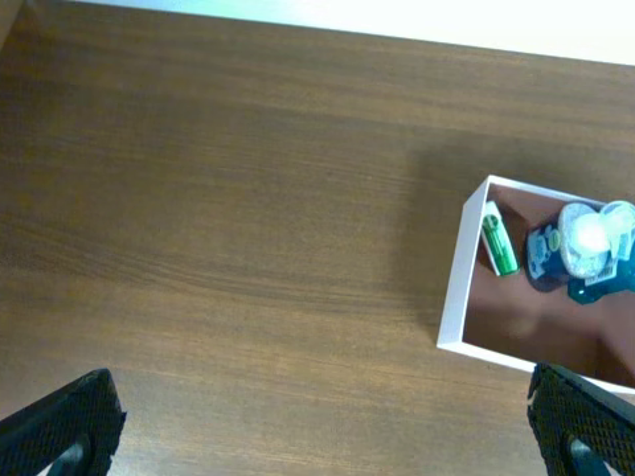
Could you estimate how far point (x=16, y=385) is from the camera, in centimeters? Tell me briefly.
The picture puts point (x=16, y=385) at a depth of 51.8 cm.
Find the depth of point (x=109, y=74). Answer in centimeters. Answer in a sentence.
In this image, the depth of point (x=109, y=74) is roughly 64.2 cm.
What distance is point (x=279, y=171) from the camera at, in centimeters? Answer in a sentence.
In this image, the depth of point (x=279, y=171) is roughly 58.4 cm.
